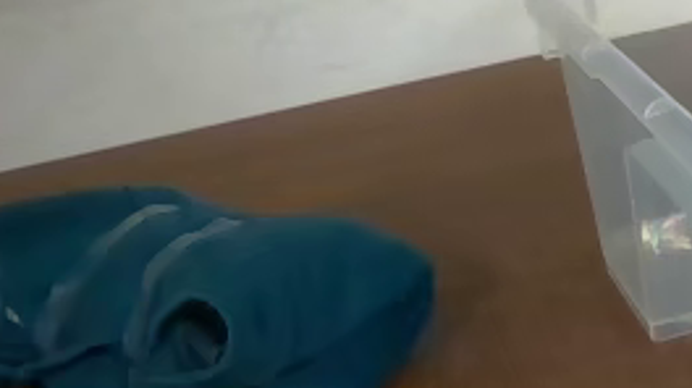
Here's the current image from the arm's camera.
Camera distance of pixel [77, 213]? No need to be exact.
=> 41 centimetres
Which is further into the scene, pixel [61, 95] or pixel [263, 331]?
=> pixel [61, 95]
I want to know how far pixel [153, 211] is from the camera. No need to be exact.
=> 40 centimetres
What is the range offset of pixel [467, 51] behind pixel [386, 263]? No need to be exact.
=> 27 centimetres
